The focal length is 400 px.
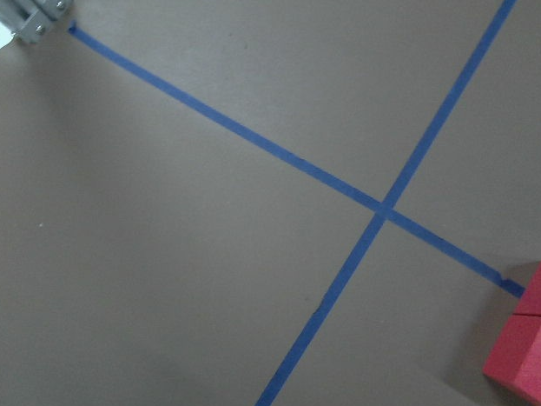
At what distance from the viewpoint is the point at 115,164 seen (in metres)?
0.366

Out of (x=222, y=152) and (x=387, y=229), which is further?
(x=222, y=152)

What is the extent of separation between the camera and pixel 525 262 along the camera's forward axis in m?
0.314

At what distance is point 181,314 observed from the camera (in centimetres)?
33.0

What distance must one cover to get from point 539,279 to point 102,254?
0.351m

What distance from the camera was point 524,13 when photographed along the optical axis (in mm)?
362

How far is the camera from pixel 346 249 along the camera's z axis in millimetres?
329

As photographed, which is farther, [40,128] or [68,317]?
[40,128]

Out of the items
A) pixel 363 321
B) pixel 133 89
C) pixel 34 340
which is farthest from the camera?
pixel 133 89

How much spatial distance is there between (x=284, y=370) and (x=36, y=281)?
22.6 cm

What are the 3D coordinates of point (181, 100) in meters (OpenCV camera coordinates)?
(-0.083, -0.095, 0.373)

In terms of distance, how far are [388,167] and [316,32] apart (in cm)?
14.6

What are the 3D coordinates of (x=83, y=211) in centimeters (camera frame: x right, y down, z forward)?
(-16.6, 0.8, 35.9)

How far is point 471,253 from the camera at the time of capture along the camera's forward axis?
0.319 metres

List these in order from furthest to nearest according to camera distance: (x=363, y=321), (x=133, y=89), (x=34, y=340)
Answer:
(x=133, y=89) → (x=34, y=340) → (x=363, y=321)

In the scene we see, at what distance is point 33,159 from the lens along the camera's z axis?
376 millimetres

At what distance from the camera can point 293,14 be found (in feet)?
1.261

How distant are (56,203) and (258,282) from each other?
0.197 metres

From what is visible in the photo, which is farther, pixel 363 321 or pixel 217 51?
pixel 217 51

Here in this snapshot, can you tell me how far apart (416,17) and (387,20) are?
2.6 centimetres

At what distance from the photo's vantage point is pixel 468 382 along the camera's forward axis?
11.75 inches

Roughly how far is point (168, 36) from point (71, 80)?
10.2 centimetres

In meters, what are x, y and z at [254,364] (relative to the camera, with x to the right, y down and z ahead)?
(-0.013, 0.127, 0.316)
